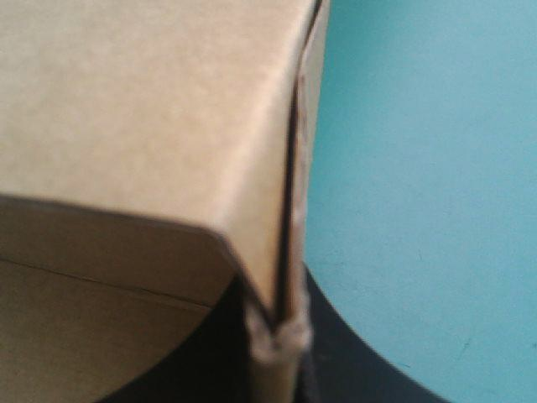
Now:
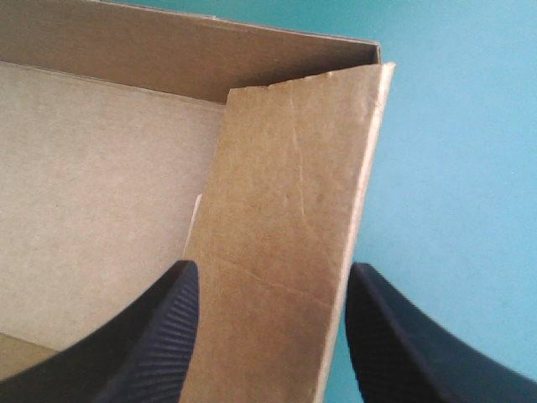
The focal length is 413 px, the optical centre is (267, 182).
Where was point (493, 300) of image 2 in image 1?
[446, 215]
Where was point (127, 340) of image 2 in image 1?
on the gripper
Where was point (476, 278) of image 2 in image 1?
[428, 200]
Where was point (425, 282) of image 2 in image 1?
[388, 210]
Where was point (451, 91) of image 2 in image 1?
[377, 78]
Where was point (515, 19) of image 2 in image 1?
[411, 31]
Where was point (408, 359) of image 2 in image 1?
on the gripper
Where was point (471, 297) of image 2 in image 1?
[428, 215]
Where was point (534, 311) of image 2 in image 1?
[481, 218]
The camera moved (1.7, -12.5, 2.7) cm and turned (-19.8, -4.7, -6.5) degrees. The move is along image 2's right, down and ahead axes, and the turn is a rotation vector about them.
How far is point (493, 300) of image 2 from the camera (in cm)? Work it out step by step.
Match in image 1: (446, 215)
Lens distortion: small
Without the rotation = (446, 215) rotated by (19.8, 4.7, 6.5) degrees = (496, 92)
Disparity in y = 92 - 300 = -208 px
Pixels from centre = 92 - 182 = -90 px
Depth = (focal length * move down - pixels from centre * move ahead) / disparity = (413 * (-12.5) - (-90) * 2.7) / (-208) = (-5162.5 - (-243)) / (-208) = -4919.5 / (-208) = 23.7 cm
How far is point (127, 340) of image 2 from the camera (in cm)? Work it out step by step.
Match in image 1: it moves with the camera, so can't triangulate
Depth by eye: about 7.8 cm
